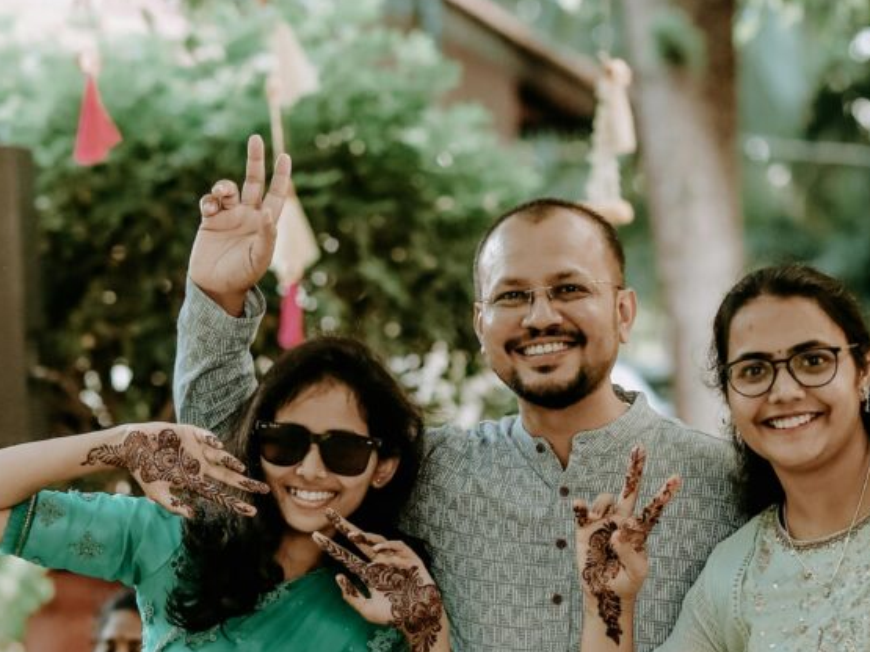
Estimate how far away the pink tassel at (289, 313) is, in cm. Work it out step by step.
Endpoints: (288, 286), (292, 349)
True size ≈ 17.0 cm
Size in the image = √((292 - 288)² + (349 - 286)²) = 63 px
Focal length ≈ 1960 px
Distance = focal length · true size / size in the image = 1960 · 17.0 / 63 = 528.9 cm
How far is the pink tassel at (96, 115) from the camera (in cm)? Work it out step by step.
Endpoints: (93, 75), (80, 165)
True size ≈ 23.4 cm
Size in the image = √((93 - 80)² + (165 - 75)²) = 91 px
Distance = focal length · true size / size in the image = 1960 · 23.4 / 91 = 504.0 cm
